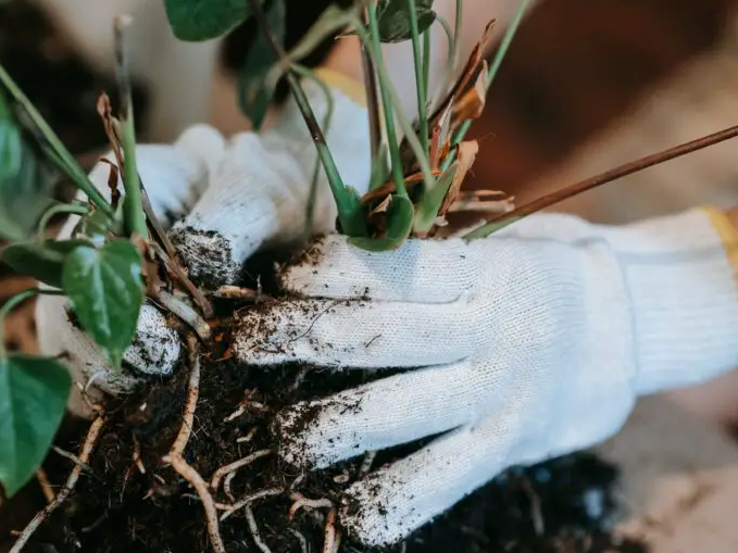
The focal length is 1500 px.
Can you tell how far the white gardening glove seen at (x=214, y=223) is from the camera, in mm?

657 millimetres

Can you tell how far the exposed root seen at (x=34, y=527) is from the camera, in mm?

645 millimetres

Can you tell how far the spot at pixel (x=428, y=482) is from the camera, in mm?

646 millimetres

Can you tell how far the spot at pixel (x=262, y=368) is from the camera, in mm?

651 millimetres

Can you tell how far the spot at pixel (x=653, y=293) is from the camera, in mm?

727 millimetres

